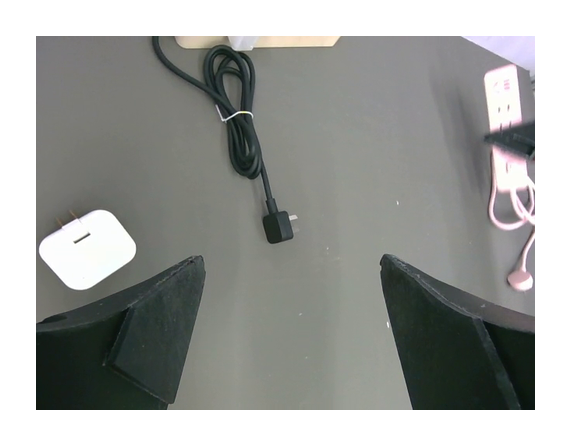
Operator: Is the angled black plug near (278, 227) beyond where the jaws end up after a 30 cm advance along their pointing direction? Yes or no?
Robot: no
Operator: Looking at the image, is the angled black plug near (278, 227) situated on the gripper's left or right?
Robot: left
